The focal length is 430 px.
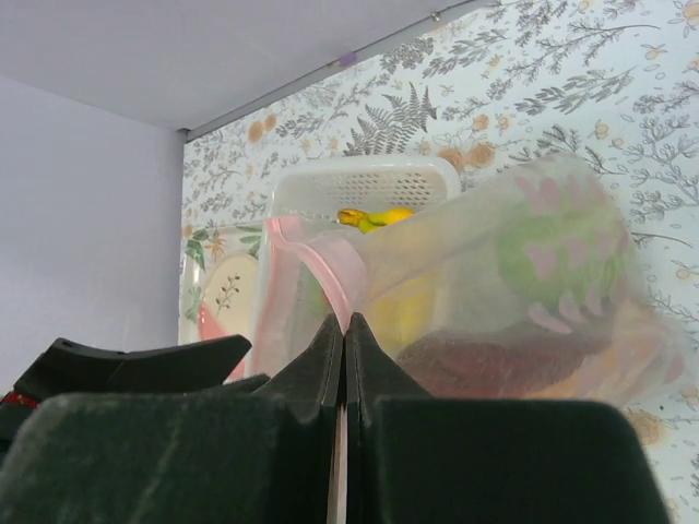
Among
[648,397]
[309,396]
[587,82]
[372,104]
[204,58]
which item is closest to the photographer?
[309,396]

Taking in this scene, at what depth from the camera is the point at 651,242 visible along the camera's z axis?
378 mm

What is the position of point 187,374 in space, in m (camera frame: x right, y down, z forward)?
(-0.106, 0.071, 0.279)

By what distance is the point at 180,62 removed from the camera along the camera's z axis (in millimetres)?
669

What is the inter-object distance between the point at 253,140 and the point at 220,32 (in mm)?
189

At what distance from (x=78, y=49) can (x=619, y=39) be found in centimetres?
71.0

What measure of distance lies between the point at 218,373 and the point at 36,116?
71.8cm

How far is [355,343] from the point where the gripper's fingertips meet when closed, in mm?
38

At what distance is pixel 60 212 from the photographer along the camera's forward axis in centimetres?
75.1

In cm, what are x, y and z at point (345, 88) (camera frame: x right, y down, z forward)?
(-0.6, -26.0, 62.4)

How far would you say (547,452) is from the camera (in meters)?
0.03

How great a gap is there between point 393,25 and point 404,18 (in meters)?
0.02

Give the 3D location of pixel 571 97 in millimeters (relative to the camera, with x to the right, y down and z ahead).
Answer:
(224, -171, 429)

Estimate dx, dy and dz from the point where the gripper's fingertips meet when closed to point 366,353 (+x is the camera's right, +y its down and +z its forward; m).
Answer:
(0.005, 0.002, -0.045)

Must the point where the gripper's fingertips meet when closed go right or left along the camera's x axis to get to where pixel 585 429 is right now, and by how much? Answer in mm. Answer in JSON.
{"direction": "right", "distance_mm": 19}

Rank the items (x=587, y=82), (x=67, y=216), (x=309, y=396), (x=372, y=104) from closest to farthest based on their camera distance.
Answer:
(x=309, y=396) → (x=587, y=82) → (x=372, y=104) → (x=67, y=216)

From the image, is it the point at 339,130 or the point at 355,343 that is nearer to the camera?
the point at 355,343

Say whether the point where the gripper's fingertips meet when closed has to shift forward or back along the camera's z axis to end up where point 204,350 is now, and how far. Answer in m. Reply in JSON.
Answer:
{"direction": "forward", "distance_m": 0.135}

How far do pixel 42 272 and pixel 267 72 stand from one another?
20.06 inches

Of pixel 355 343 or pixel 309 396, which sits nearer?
pixel 309 396

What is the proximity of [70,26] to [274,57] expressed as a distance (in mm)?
278

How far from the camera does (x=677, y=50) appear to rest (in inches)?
14.82

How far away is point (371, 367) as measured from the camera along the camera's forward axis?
0.311ft

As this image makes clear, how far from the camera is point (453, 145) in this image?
1.665 feet

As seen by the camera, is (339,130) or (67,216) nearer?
(339,130)

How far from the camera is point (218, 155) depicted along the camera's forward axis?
81.5 centimetres

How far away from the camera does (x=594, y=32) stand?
42.0 centimetres
